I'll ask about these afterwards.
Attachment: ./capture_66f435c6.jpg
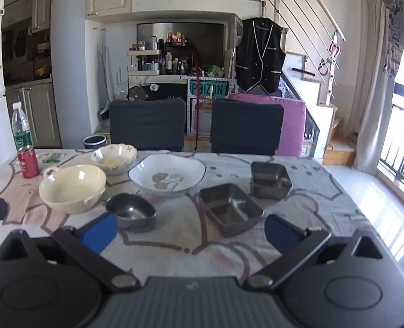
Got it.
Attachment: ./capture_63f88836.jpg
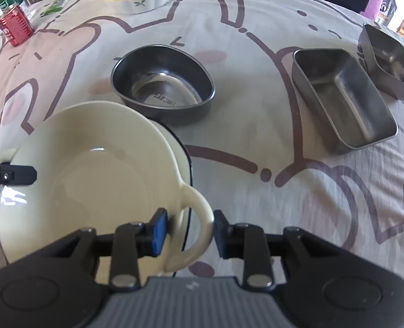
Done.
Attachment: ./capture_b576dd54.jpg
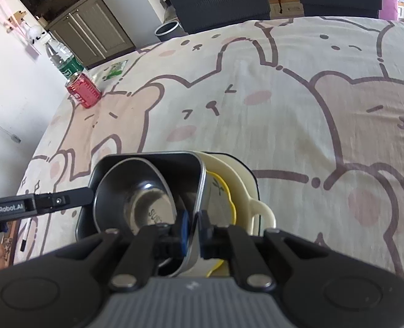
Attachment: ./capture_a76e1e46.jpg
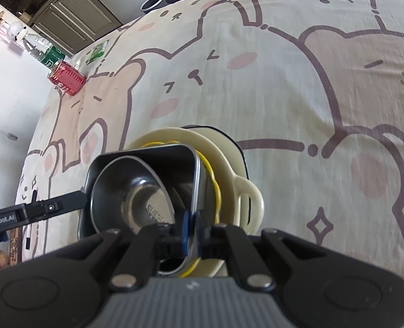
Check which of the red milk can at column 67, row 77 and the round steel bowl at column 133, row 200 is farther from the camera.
The red milk can sits farther back.
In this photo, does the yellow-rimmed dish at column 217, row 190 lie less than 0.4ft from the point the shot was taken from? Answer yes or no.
No
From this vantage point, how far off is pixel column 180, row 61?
It's roughly 1.3ft from the lens.
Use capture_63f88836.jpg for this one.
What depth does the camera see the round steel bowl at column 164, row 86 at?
The depth is 0.8ft.
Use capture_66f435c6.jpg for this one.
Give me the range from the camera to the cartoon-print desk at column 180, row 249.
1.3ft or so.
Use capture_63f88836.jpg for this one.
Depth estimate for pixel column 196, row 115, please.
Maybe 0.7ft.
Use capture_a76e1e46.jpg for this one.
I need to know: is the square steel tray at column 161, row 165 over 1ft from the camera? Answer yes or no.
No
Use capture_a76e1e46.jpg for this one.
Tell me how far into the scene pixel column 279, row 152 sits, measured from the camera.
0.9ft from the camera.
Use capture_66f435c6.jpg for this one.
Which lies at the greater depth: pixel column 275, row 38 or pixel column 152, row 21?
The more distant is pixel column 152, row 21.
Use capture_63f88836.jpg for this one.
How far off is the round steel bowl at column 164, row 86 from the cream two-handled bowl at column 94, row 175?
~0.4ft
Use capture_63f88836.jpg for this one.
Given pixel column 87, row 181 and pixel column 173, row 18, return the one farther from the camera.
Pixel column 173, row 18, it's more distant.
